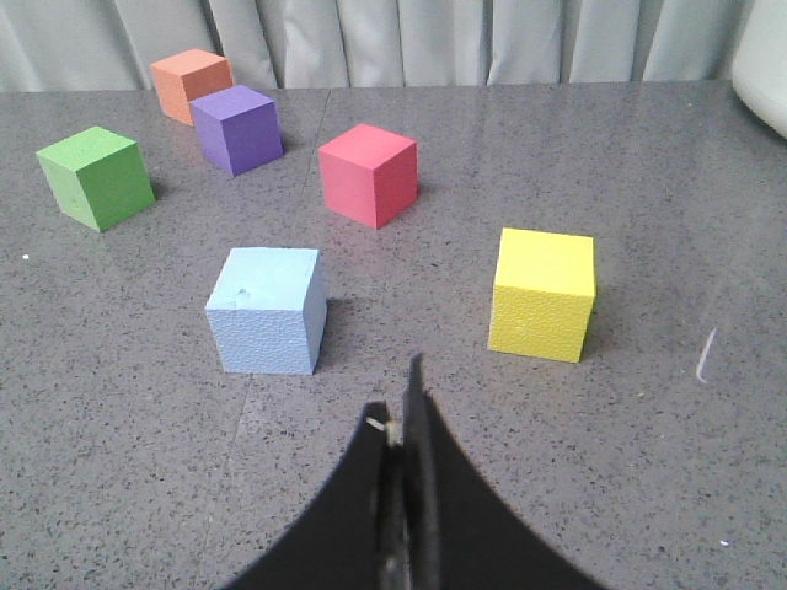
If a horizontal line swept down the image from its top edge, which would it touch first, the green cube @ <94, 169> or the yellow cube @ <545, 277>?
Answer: The green cube
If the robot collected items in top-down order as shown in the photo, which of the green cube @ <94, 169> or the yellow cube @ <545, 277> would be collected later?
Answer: The yellow cube
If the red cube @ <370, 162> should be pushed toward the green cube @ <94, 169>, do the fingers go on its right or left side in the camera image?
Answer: Right
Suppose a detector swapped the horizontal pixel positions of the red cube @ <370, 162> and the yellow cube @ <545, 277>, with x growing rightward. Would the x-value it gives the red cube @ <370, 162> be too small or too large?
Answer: Too large
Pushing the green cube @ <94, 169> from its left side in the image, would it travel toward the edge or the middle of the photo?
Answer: The middle
